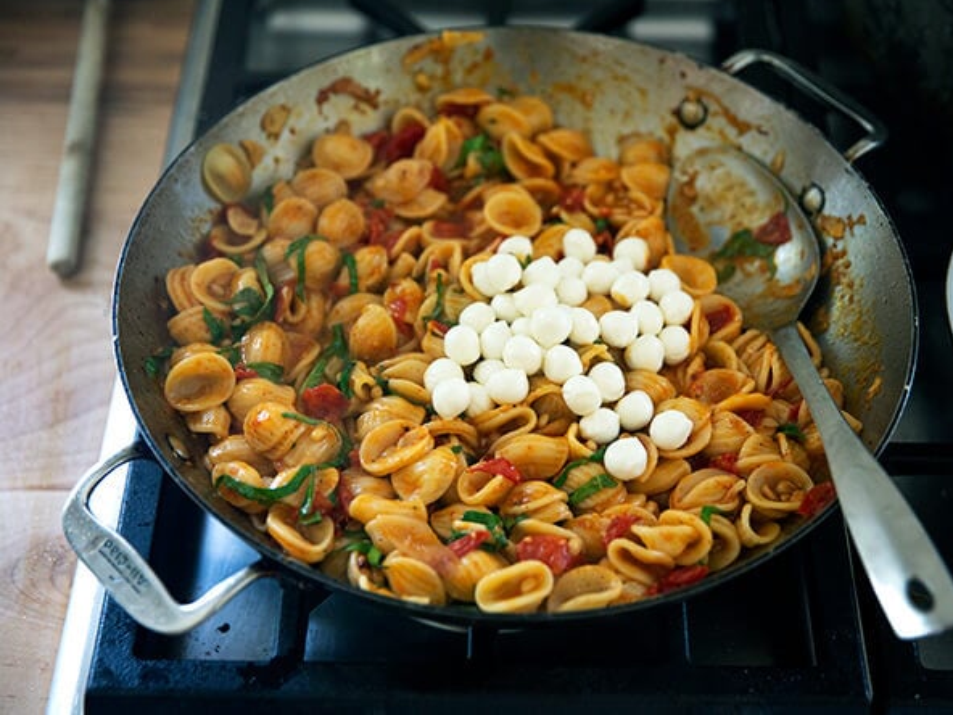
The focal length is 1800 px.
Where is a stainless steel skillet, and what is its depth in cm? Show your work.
Pixel: (580, 99)
Endpoints: (116, 356), (876, 137)
Span in pixels = sqrt((876 - 116)^2 + (356 - 137)^2) = 791 px
Actual span ≈ 33.7 cm
Depth = focal length * actual span / span in pixels = 1800 * 33.7 / 791 = 76.7 cm
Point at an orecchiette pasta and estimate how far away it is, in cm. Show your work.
Pixel: (483, 367)
Endpoints: (184, 266), (826, 483)
Span in pixels = sqrt((826 - 184)^2 + (483 - 266)^2) = 678 px
Actual span ≈ 27.4 cm
Depth = focal length * actual span / span in pixels = 1800 * 27.4 / 678 = 72.7 cm
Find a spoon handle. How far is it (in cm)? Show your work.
Pixel: (878, 514)
Endpoints: (781, 327), (936, 633)
Span in pixels = sqrt((936 - 781)^2 + (633 - 327)^2) = 343 px
Actual span ≈ 11.5 cm
Depth = focal length * actual span / span in pixels = 1800 * 11.5 / 343 = 60.3 cm
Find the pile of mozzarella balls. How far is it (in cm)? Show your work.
Pixel: (554, 335)
Endpoints: (454, 326), (683, 358)
Span in pixels = sqrt((683 - 454)^2 + (358 - 326)^2) = 231 px
Actual span ≈ 9.5 cm
Depth = focal length * actual span / span in pixels = 1800 * 9.5 / 231 = 74.0 cm
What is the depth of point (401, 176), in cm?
79.1
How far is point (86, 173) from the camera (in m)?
0.824
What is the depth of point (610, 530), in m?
0.682
